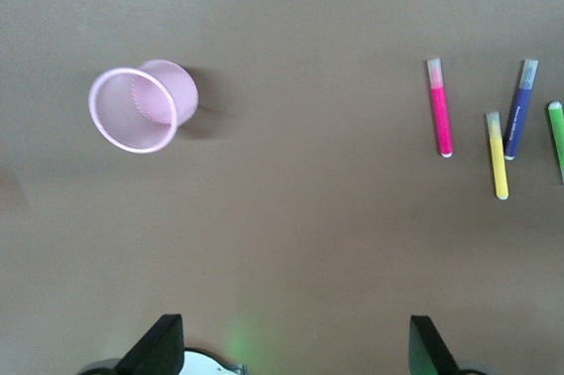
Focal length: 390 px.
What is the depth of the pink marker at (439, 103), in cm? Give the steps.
Physical span ~ 13.1 cm
Edge pixels: (433, 59), (447, 157)
Span in the image = sqrt((447 - 433)**2 + (157 - 59)**2) = 99 px
Distance from the camera = focal length * physical span / span in the image = 390 * 13.1 / 99 = 51.6 cm
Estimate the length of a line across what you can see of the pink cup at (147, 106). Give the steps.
Physical span ~ 11.9 cm
Edge pixels: (92, 119), (196, 96)
Span in the image = sqrt((196 - 92)**2 + (119 - 96)**2) = 107 px
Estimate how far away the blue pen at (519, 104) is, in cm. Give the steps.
Physical span ~ 13.0 cm
Edge pixels: (506, 159), (531, 60)
Span in the image = sqrt((531 - 506)**2 + (159 - 60)**2) = 102 px
Distance from the camera = focal length * physical span / span in the image = 390 * 13.0 / 102 = 49.7 cm
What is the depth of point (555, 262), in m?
0.619
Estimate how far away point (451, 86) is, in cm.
49.5
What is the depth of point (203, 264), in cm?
60.2
